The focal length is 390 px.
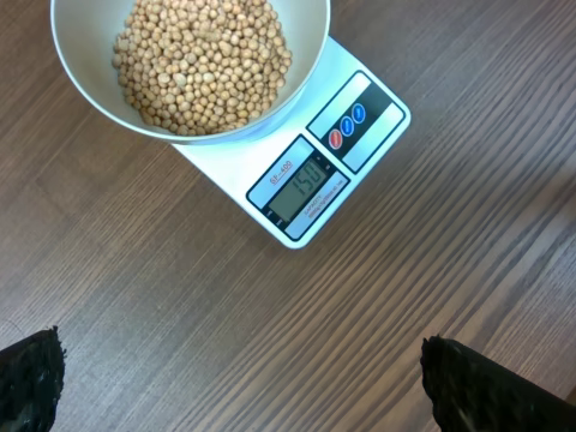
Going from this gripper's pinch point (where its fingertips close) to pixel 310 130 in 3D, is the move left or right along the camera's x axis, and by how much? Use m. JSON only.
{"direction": "right", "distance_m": 0.026}

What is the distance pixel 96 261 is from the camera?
0.303 m

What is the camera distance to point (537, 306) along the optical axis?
0.335 meters

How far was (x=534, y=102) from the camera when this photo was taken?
1.159 feet

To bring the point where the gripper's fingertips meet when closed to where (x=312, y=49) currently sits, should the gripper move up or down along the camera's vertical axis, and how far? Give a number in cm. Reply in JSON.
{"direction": "up", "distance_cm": 13.9}

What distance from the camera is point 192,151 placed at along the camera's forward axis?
297 mm

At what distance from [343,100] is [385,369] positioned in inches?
8.55

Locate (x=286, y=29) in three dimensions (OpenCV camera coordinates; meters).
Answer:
(-0.002, -0.137, 0.285)

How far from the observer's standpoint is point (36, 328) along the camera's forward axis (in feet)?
0.961

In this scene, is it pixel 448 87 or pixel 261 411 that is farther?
pixel 448 87

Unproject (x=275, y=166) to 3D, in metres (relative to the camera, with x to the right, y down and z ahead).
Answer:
(-0.010, -0.039, 0.303)

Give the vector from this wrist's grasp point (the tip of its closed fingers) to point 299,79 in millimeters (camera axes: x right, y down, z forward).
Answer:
(17, -123, 162)

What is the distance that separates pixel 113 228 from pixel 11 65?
0.557 ft

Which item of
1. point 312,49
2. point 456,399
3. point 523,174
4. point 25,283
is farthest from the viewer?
point 523,174

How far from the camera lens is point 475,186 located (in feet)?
1.117

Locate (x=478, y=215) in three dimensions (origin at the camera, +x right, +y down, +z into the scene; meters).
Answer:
(0.157, -0.001, 0.338)

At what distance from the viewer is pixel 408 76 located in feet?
1.131

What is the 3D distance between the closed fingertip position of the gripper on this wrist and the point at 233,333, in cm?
22.4

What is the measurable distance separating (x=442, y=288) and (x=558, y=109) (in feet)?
0.612

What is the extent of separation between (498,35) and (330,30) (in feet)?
0.485

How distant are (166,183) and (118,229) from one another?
0.055m

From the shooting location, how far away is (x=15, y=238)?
11.75 inches

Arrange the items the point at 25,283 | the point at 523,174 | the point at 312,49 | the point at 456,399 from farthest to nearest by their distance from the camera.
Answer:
the point at 523,174, the point at 25,283, the point at 312,49, the point at 456,399

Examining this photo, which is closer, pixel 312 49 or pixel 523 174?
pixel 312 49

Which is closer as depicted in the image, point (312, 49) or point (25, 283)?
point (312, 49)

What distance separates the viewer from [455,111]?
34.5 cm

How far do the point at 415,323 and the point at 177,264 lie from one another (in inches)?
7.83
